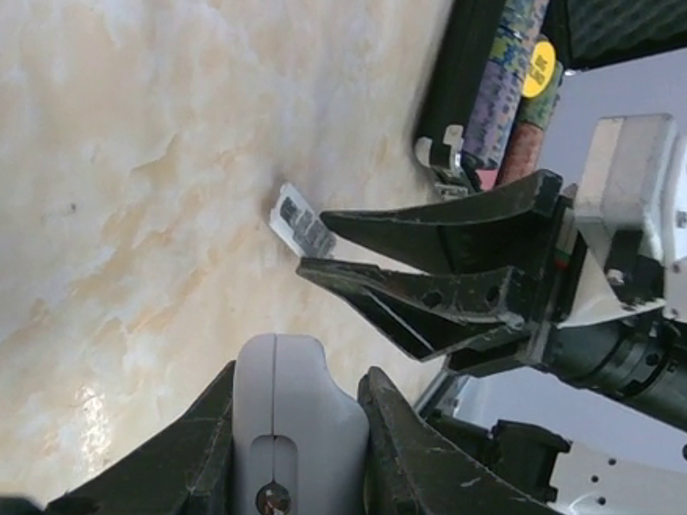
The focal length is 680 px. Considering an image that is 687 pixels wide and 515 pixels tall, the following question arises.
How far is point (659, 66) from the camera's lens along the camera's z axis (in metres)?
0.792

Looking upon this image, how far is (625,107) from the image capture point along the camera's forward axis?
32.24 inches

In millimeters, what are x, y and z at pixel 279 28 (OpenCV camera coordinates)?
(-28, -98, 296)

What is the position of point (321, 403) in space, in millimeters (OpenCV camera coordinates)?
(-3, 22, 100)

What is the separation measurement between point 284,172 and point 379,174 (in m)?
0.128

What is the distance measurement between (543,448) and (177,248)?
1.593 feet

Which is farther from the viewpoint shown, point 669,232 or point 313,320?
point 313,320

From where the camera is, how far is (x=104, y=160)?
21.8 cm

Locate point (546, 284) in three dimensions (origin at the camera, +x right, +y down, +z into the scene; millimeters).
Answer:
(80, 11, 271)

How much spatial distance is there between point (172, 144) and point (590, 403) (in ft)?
2.729

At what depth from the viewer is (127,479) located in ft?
0.266

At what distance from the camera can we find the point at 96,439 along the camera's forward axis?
24.5 centimetres

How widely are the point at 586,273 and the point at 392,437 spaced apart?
19.1cm

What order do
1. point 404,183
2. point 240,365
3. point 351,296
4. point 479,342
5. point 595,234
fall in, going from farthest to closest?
point 404,183
point 351,296
point 479,342
point 595,234
point 240,365

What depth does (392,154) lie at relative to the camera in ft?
1.491

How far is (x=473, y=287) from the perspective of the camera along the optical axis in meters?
0.279

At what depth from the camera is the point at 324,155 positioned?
1.194 feet

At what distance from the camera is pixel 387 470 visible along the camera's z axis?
8.9cm

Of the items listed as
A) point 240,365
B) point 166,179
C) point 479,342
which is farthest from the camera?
point 479,342

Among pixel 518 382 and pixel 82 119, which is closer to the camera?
pixel 82 119

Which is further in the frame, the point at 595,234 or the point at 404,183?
the point at 404,183

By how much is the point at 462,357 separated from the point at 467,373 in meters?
0.011

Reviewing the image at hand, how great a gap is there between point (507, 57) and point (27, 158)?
1.242 feet
